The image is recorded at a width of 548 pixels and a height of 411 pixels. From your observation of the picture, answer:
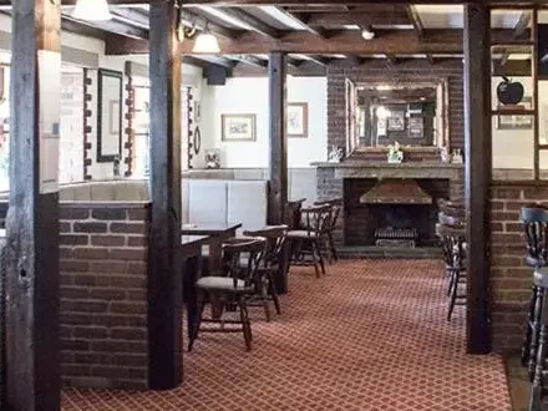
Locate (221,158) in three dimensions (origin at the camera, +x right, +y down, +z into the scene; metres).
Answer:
(-0.75, -0.71, 11.29)

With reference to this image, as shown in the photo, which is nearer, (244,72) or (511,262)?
(511,262)

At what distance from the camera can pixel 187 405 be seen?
436cm

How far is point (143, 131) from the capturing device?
9.66 m

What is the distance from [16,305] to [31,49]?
41.5 inches

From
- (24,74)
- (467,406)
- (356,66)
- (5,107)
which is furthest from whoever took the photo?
(356,66)

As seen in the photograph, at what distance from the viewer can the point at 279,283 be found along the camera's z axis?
7.26m

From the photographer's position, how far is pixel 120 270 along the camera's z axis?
15.4 ft

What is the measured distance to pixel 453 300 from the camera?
19.9ft

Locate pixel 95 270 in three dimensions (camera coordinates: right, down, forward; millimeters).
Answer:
(-1046, 376, 4750)

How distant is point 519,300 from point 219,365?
2024mm

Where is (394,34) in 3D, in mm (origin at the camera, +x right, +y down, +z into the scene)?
(1259, -1795, 7706)

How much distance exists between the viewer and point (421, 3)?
4867 millimetres

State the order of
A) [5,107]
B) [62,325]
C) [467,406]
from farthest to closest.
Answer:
[5,107]
[62,325]
[467,406]

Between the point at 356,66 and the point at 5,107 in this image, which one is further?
the point at 356,66

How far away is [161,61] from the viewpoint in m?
4.87

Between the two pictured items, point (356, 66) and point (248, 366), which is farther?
point (356, 66)

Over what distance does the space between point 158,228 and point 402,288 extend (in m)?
3.46

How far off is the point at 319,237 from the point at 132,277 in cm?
437

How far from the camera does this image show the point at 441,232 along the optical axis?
6.38 m

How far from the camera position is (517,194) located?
16.1ft

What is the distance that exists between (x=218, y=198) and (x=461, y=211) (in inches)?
106

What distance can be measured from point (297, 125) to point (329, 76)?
3.10ft
